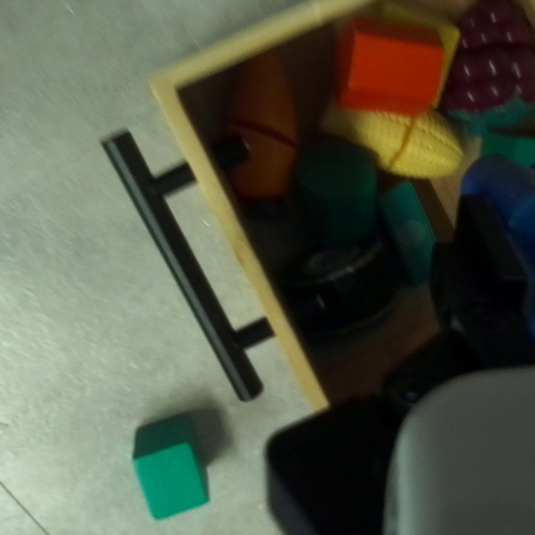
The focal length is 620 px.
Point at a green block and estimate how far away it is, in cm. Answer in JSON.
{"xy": [170, 470], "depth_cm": 33.4}
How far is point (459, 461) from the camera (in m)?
0.070
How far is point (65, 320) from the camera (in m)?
0.338
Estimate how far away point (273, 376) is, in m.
0.368
